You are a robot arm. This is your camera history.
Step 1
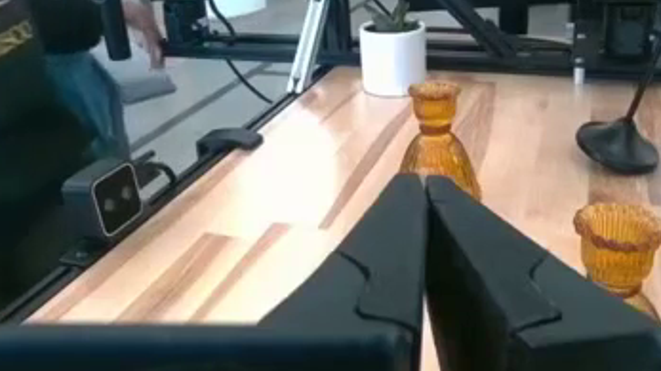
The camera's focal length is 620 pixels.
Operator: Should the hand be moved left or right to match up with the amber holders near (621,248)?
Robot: right
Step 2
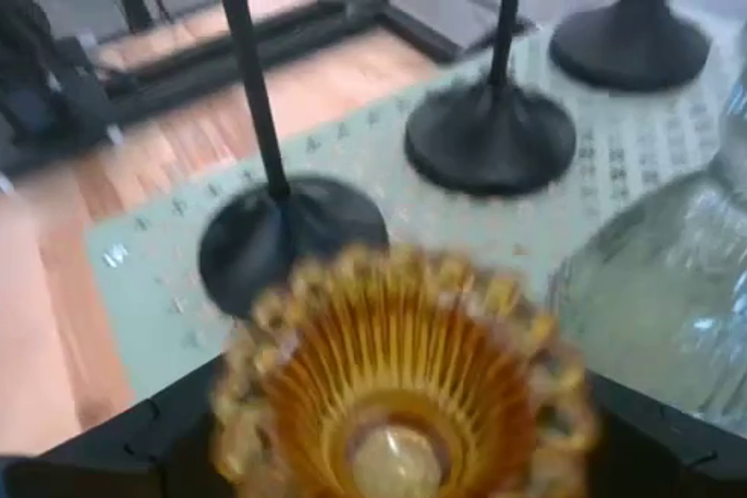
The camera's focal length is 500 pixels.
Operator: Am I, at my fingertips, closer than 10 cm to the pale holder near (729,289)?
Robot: yep
